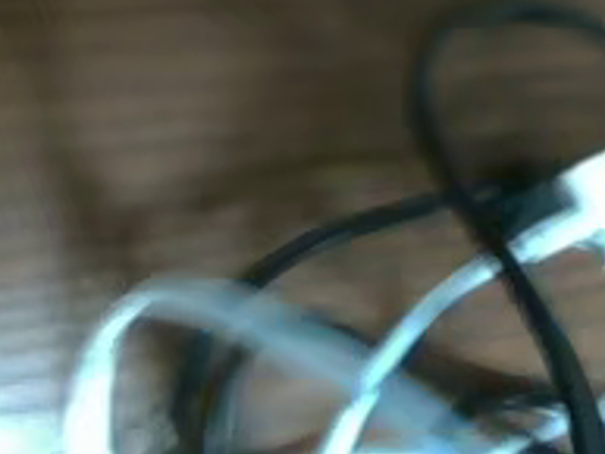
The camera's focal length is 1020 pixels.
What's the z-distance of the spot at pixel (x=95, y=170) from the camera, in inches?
6.3 in.

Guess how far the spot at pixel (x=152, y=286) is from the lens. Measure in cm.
Looks like 16.5 cm.

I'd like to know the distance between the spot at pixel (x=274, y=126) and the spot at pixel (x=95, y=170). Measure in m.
Around 0.029 m.

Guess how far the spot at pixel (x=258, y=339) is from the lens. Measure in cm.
Looks like 17.2 cm.

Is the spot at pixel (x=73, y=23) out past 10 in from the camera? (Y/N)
N.

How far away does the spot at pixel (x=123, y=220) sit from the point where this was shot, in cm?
Somewhere near 16.2 cm.

